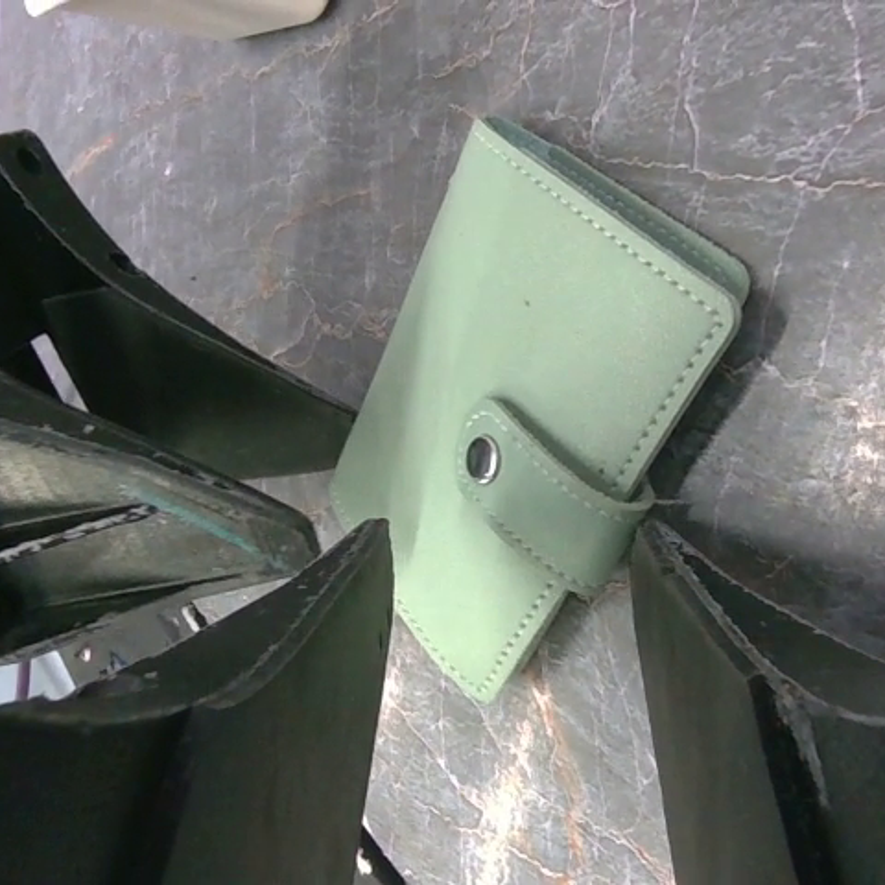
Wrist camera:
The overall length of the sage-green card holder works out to 10.9 cm.
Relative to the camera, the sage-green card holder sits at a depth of 14.8 cm.
